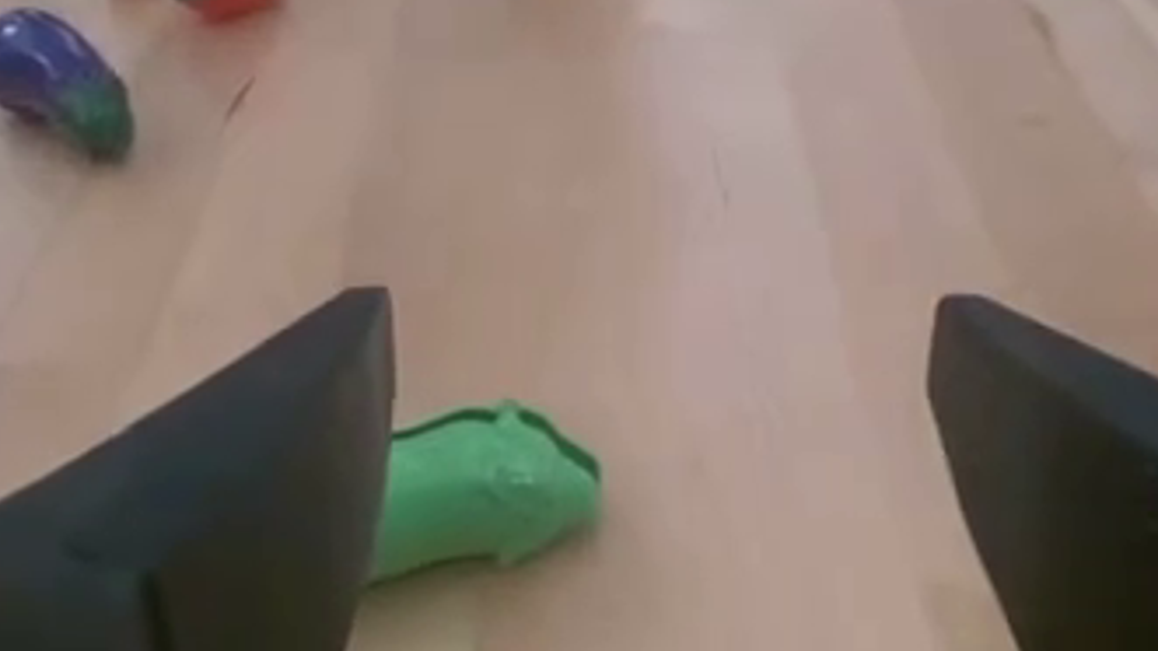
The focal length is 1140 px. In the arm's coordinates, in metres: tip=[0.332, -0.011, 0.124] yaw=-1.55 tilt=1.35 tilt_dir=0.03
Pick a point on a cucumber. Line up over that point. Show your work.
Cucumber: at (474, 488)
Going straight down, the gripper lands: below the picture
Offset right in the picture ~ -0.034 m
Offset up in the picture ~ 0.082 m
Picture right, in the arm's axes = (cos(yaw), sin(yaw)) = (cos(-1.55), sin(-1.55)) = (0.021, -1.000)
Picture up, in the arm's axes = (-sin(yaw), cos(yaw)) = (1.000, 0.021)
Move = offset right * picture right + offset up * picture up = -0.034 * (0.021, -1.000) + 0.082 * (1.000, 0.021) = (0.081, 0.036) m
Goal = tip + move = (0.332, -0.011) + (0.081, 0.036) = (0.413, 0.025) m
Distance to move = sqrt(0.081**2 + 0.036**2) = 0.089 m
Already lined up (within 0.02 m)? 0.089 >= 0.02, so no
